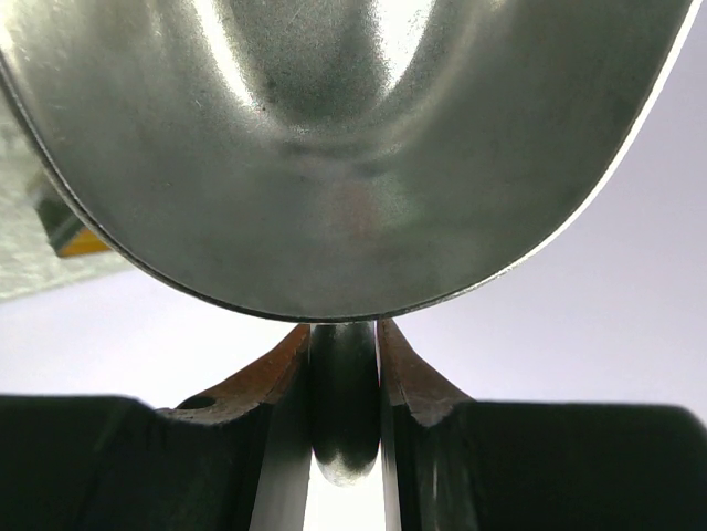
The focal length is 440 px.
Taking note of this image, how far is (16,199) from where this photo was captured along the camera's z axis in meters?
0.330

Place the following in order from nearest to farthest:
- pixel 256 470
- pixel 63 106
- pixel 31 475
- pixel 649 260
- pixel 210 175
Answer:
pixel 31 475 < pixel 256 470 < pixel 63 106 < pixel 210 175 < pixel 649 260

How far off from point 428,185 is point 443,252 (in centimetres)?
2.0

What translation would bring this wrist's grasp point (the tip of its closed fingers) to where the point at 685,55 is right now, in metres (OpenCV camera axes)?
(0.341, -0.234, 0.297)

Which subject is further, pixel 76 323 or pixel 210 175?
pixel 76 323

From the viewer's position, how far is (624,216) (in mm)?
518

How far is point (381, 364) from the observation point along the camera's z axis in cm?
9.3

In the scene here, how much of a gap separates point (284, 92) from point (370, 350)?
71 mm

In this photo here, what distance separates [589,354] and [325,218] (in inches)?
22.80

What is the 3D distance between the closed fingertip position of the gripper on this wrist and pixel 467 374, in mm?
626

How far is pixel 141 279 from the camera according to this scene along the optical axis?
680mm

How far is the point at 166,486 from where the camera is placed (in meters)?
0.031

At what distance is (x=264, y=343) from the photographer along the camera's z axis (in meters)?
0.774

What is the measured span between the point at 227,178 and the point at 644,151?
0.530m

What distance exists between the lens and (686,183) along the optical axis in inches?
18.51

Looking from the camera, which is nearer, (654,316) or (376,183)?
(376,183)

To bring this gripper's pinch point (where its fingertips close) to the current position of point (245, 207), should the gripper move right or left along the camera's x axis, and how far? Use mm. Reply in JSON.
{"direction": "left", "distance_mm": 25}

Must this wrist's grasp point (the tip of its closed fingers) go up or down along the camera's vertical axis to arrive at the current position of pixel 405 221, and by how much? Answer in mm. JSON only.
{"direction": "up", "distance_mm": 30}

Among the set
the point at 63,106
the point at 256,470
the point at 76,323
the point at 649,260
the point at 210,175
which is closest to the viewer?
the point at 256,470

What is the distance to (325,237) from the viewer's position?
116 millimetres

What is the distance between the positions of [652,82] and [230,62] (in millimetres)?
97

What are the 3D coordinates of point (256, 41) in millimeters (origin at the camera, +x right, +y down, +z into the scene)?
(-26, -56, 108)

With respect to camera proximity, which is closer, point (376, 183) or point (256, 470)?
point (256, 470)

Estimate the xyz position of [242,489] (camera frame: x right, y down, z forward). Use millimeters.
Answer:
(-14, 26, 49)

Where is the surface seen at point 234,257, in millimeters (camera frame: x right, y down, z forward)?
(-31, -1, 105)

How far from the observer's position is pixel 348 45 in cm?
11.2

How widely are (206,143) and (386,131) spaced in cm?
4.8
